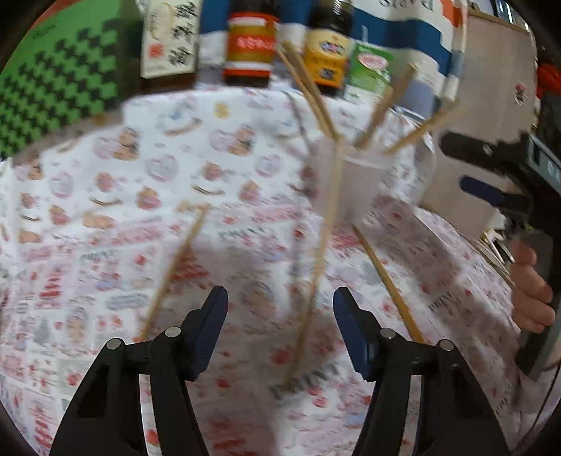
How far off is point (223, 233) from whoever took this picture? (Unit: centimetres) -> About 23.1 centimetres.
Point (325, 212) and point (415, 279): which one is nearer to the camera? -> Point (415, 279).
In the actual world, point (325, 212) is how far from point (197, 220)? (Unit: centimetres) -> About 15.8 centimetres.
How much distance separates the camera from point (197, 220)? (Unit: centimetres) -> About 24.2 centimetres.
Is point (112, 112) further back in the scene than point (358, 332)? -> Yes.
